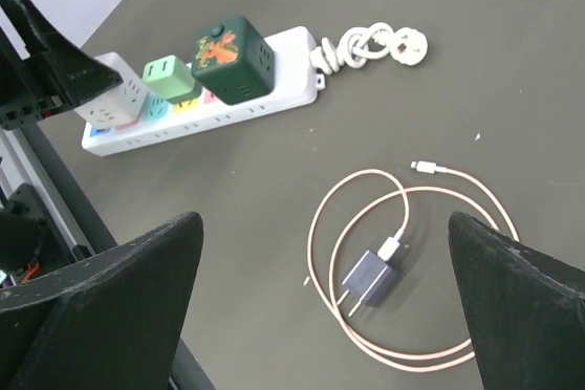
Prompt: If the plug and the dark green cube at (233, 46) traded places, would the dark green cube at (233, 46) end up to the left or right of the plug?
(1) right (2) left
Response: (1)

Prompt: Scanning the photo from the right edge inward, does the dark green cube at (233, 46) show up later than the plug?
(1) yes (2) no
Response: (1)

